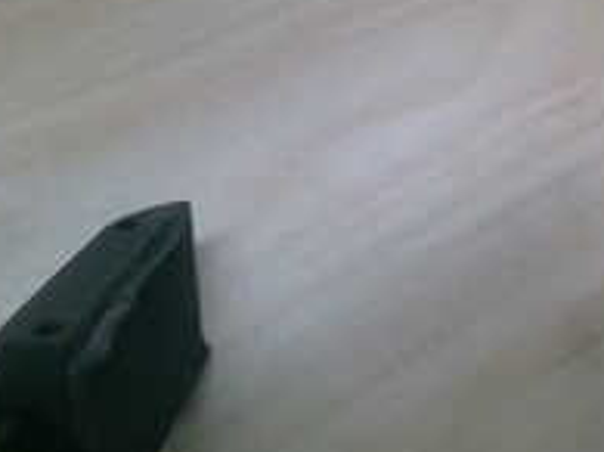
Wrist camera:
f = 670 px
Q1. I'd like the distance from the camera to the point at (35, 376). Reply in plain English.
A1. Measured from the camera, the point at (35, 376) is 7 cm away.

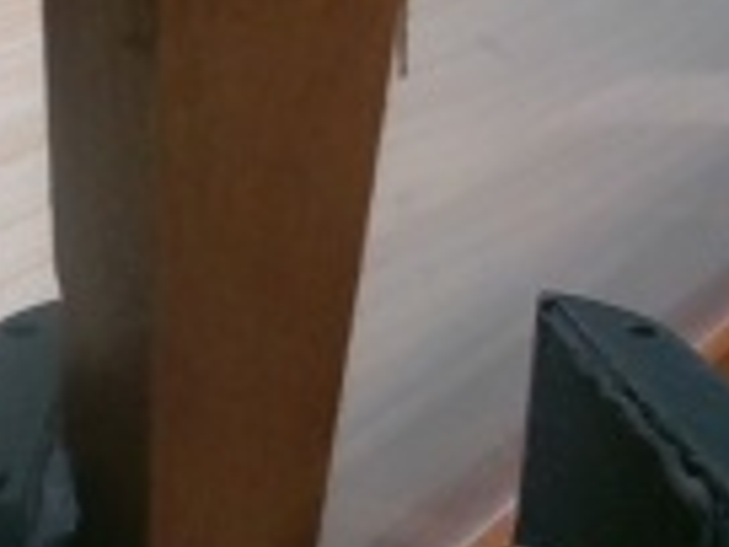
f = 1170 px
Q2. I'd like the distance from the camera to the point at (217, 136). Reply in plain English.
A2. Measured from the camera, the point at (217, 136) is 6 cm away.

